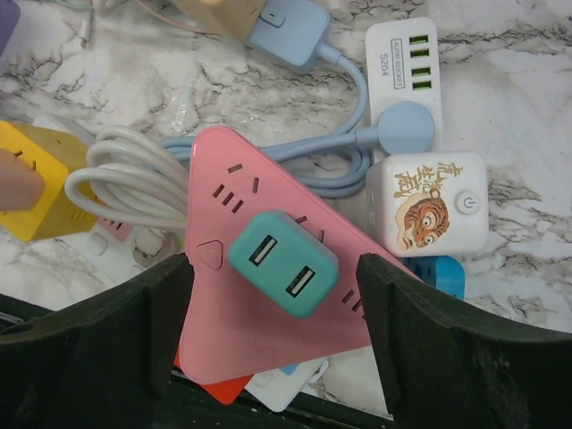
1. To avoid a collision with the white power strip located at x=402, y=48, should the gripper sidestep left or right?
Left
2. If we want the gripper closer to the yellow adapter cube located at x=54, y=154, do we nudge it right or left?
Left
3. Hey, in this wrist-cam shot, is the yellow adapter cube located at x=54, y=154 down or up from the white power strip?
Down
